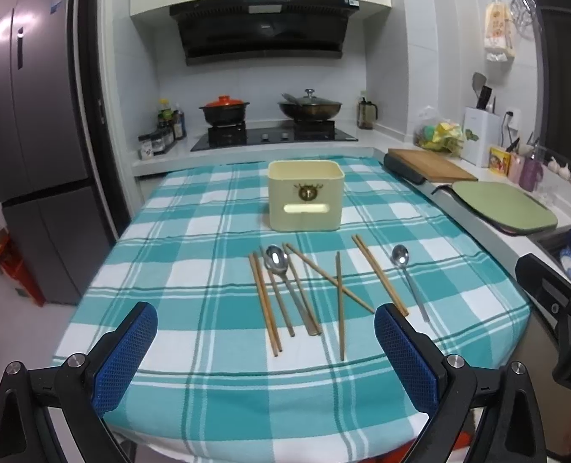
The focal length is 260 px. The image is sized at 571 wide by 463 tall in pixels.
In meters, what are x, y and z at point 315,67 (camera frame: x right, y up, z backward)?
(0.198, 0.965, -1.316)

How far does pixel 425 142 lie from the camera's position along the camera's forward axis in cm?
101.5

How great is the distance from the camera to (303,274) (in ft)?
1.475

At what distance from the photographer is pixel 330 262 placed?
0.480 m

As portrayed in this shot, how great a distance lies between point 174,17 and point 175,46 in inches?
13.84

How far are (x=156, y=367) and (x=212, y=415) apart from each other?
0.105 m

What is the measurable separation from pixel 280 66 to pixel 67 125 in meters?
1.158

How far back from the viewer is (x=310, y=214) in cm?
55.2

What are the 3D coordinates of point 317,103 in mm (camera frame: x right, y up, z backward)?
(157, 593, -1098)

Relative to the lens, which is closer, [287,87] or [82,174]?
[82,174]

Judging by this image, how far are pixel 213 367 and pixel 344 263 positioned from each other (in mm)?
295

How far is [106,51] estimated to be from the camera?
2.009 feet

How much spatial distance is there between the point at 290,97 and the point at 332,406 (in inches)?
39.28

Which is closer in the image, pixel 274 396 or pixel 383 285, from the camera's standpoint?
pixel 274 396

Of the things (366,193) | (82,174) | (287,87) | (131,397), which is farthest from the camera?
(287,87)

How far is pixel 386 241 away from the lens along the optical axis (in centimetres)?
53.6

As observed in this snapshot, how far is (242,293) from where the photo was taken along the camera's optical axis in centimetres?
41.3

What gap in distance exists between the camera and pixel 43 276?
42.38 inches

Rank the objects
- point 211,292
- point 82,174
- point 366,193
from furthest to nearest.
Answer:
point 82,174, point 366,193, point 211,292

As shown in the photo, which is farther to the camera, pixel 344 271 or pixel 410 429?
pixel 344 271

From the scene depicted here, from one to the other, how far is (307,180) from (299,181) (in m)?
0.015

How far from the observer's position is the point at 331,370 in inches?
11.29

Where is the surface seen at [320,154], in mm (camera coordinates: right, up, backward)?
(145, 312, -1020)
